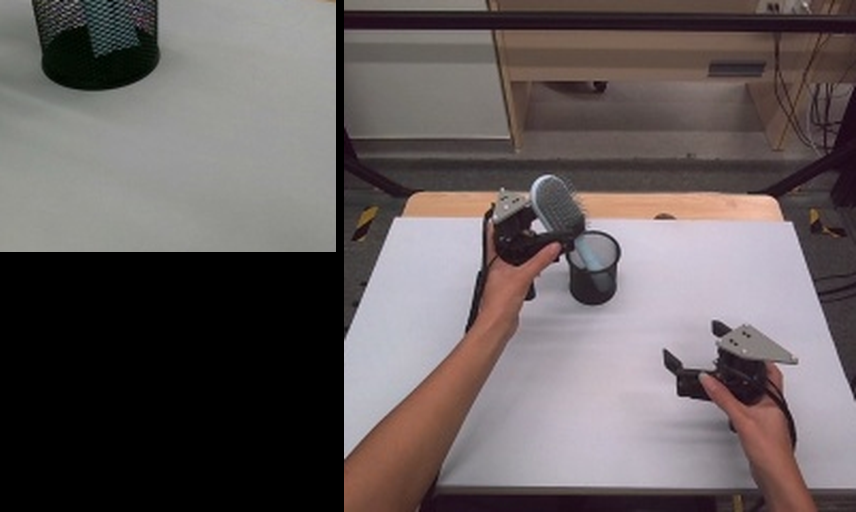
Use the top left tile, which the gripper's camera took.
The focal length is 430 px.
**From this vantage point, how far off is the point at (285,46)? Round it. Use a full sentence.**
Along the camera's viewing axis, the point at (285,46) is 32 cm out.

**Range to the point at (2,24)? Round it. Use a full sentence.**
The point at (2,24) is at a depth of 35 cm.

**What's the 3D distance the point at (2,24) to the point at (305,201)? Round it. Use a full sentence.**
Taking depth into account, the point at (2,24) and the point at (305,201) are 28 cm apart.

